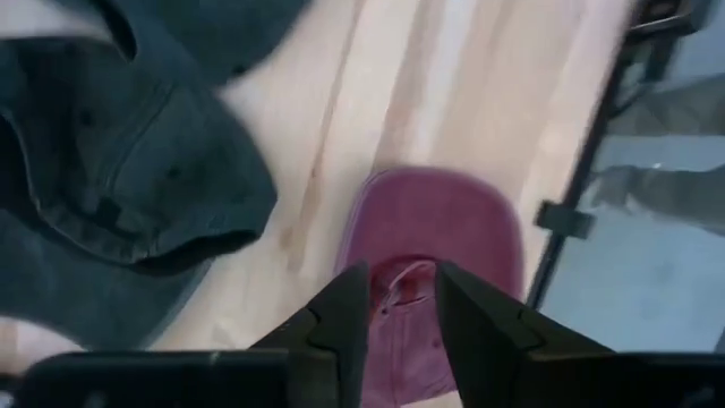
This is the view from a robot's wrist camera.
Question: am i left of the maroon hat
(yes/no)
Answer: yes

Question: Approach-axis distance from fingertips to the maroon hat, please.
Answer: 196 millimetres

